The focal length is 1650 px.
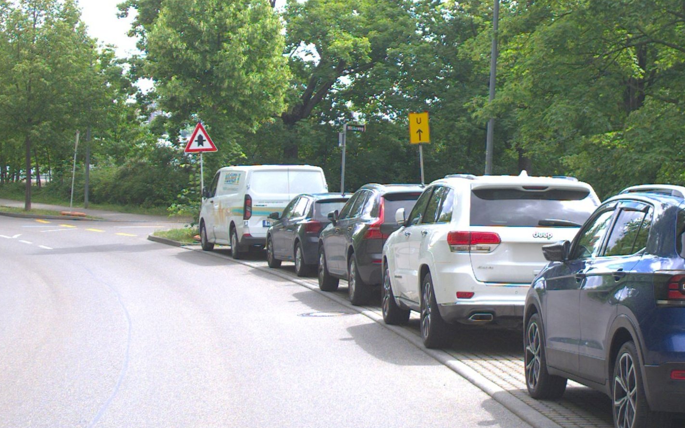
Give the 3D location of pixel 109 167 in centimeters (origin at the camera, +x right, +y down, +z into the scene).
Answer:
(-985, -193, 6963)

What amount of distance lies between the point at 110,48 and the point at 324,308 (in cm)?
4788

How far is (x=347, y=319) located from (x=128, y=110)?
40411 mm

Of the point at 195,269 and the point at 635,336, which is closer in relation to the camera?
the point at 635,336

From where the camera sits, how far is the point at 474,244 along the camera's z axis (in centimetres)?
1572

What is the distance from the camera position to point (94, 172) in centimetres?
6612

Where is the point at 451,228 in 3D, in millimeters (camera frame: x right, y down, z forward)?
(1086, 148, 16444)

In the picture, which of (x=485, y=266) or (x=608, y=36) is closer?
(x=485, y=266)

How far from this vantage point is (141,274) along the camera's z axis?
31.7m

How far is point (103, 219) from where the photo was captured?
55635 millimetres

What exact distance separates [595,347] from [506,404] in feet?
6.33

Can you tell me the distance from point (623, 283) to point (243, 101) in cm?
3169

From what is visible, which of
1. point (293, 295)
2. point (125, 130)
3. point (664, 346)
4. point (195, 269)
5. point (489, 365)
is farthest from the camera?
point (125, 130)

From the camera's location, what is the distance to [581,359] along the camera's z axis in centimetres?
1124

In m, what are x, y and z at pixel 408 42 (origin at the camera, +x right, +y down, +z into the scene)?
(2.35, -6.09, 58.77)

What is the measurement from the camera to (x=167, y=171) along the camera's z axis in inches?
2348

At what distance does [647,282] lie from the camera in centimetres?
980

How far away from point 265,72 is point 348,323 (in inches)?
866

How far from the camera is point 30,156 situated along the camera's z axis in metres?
73.9

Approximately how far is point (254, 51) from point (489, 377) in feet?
88.8

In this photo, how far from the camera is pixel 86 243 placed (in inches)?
1694

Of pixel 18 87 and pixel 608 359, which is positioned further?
pixel 18 87

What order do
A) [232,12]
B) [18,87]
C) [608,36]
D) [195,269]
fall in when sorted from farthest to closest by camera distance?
[18,87] > [232,12] > [195,269] > [608,36]
